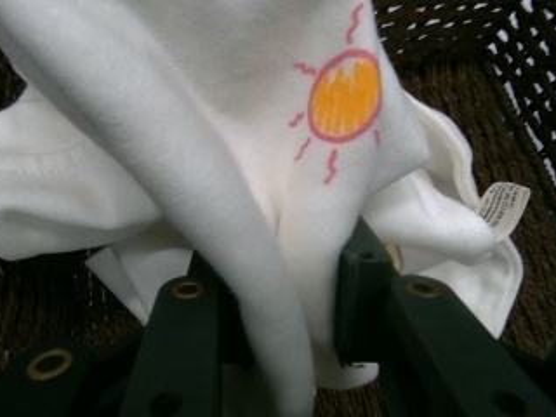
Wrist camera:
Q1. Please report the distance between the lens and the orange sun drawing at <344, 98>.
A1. ~3.1 in

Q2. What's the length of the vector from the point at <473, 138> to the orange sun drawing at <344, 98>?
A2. ~6.8 in

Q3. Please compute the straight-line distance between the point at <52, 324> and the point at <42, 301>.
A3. ~0.5 in

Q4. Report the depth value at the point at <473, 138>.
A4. ~8.7 in

